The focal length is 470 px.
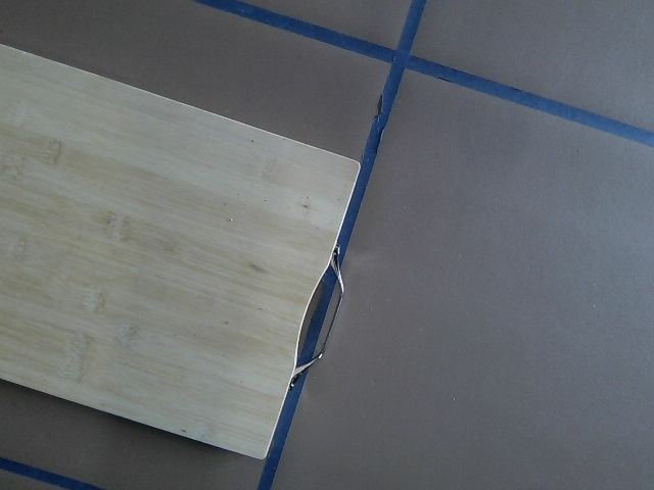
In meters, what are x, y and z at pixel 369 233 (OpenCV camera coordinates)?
(0.032, -0.008, 0.371)

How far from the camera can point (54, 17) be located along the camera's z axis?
14.21 inches

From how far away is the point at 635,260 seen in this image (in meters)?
0.38

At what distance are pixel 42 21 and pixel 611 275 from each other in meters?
0.49

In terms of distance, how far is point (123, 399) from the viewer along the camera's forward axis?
37.2 centimetres

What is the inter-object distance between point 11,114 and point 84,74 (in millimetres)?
63

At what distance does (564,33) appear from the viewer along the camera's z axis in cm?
36.1

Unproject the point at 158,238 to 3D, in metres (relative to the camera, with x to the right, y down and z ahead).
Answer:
(-0.129, -0.004, 0.361)

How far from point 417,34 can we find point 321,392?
29.1cm

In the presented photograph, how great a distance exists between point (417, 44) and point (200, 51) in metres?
0.17

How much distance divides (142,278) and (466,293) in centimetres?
25.3

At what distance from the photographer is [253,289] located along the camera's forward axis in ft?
1.19

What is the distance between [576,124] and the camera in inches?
14.41

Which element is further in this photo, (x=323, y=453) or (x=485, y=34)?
(x=323, y=453)

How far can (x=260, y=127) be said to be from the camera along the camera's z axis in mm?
365

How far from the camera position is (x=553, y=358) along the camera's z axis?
380mm

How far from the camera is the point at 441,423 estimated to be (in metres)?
0.38

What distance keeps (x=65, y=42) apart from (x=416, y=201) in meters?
0.30

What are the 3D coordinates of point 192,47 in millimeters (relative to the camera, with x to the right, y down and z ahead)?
(-104, -150, 361)
